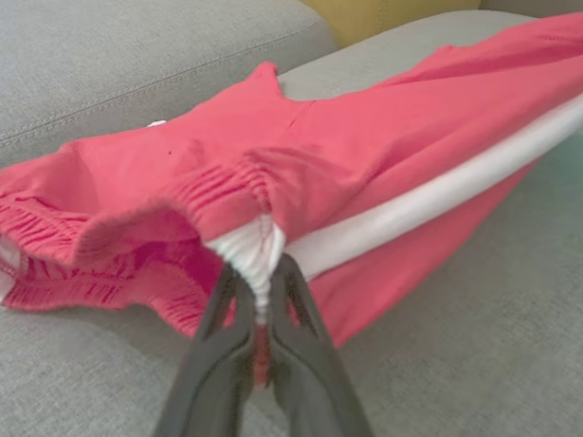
The image puts the grey ottoman at pixel <30, 29> at a depth of forty-eight centimetres.
From the viewpoint of this photo, the spot at pixel <439, 328> is twenty centimetres away.
The distance between the lens and the spot at pixel <579, 365> is nineteen centimetres.
As the crow flies, the spot at pixel <83, 35> to the grey ottoman at pixel <30, 29> is six centimetres.
The z-distance from the camera to the spot at pixel <83, 35> is forty-eight centimetres.
The distance between the camera and the spot at pixel <7, 341> comes out to nineteen centimetres.
